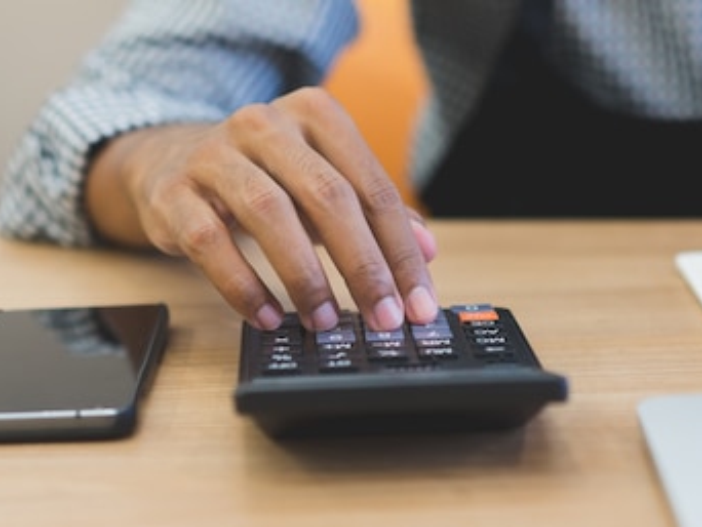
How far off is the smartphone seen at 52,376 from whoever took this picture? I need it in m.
Approximately 0.800 metres.
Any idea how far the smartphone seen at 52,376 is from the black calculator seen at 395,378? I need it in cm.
Approximately 17.0 centimetres.
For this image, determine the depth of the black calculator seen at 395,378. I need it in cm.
Approximately 72.4 centimetres.
